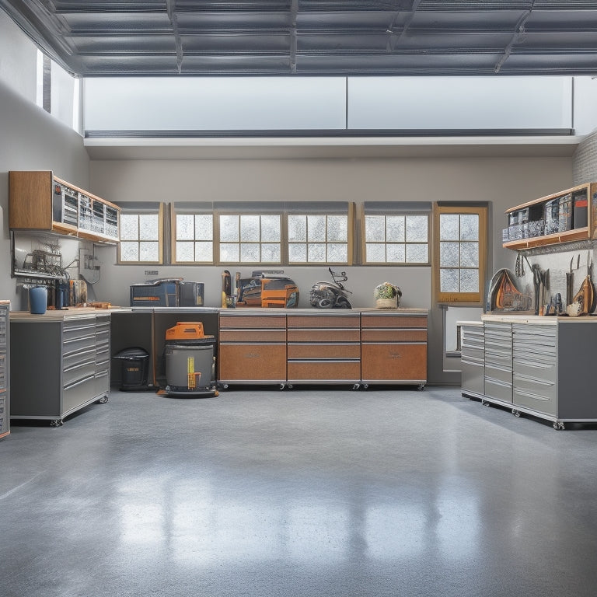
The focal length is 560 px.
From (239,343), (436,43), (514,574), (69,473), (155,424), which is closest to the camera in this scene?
(514,574)

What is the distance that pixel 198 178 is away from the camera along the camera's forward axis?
7.79 m

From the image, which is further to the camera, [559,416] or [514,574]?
[559,416]

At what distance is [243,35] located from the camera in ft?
13.8

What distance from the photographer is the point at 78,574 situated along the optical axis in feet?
7.22

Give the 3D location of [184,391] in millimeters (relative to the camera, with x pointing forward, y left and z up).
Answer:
(6504, 1321, -1078)

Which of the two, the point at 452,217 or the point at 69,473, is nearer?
the point at 69,473

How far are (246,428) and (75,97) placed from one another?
17.1ft

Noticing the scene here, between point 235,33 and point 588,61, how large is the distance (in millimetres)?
2805

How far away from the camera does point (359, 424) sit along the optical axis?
16.7 feet

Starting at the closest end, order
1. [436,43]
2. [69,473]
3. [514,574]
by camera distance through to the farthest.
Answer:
[514,574] → [69,473] → [436,43]

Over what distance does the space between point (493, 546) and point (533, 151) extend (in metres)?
6.27

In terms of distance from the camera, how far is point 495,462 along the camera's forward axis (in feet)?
12.4

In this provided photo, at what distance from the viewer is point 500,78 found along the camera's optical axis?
7410 mm

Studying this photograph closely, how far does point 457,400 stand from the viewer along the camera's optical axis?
6445mm

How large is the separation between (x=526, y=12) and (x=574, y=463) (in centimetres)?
311

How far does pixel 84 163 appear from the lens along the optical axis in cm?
751

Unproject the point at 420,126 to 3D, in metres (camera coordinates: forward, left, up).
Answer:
(7.50, -1.63, 2.30)

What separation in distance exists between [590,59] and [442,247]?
3.57 metres

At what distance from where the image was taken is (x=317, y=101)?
7.54 meters

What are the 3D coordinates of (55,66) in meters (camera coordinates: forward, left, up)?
(6.71, 2.91, 2.78)

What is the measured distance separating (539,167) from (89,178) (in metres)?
6.18

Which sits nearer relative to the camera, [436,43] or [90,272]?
[436,43]
